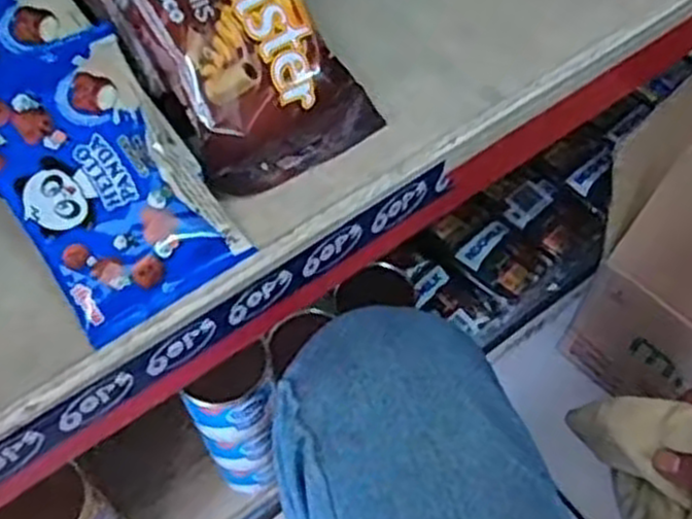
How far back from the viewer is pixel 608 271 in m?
0.747

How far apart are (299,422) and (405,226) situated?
0.148m

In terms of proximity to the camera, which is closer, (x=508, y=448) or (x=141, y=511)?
(x=508, y=448)

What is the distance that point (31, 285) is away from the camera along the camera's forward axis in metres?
0.406

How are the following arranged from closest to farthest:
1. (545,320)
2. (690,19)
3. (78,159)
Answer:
(78,159), (690,19), (545,320)

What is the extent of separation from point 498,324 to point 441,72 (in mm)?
377

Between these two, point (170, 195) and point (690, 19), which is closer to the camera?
point (170, 195)

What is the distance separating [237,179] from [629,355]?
519 mm

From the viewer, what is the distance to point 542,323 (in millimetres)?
939

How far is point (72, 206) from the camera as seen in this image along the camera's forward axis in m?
0.403

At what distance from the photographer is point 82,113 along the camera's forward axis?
16.19 inches

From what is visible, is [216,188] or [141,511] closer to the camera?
[216,188]

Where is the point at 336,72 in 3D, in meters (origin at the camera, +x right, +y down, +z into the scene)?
(-0.005, -0.104, 0.450)

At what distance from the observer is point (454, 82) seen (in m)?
0.487

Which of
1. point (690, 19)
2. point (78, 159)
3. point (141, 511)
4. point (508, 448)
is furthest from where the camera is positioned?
point (141, 511)

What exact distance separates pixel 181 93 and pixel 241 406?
0.266m

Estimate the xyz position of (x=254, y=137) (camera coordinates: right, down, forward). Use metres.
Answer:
(-0.049, -0.067, 0.442)

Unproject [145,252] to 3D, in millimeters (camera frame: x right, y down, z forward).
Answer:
(-98, -3, 405)

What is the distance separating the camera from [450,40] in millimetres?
503

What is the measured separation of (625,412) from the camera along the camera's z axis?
0.517 m

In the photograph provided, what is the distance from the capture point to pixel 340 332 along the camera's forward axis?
39.0 cm

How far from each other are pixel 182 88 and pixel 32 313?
0.448 feet

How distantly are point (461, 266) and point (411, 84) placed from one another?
35.2 centimetres
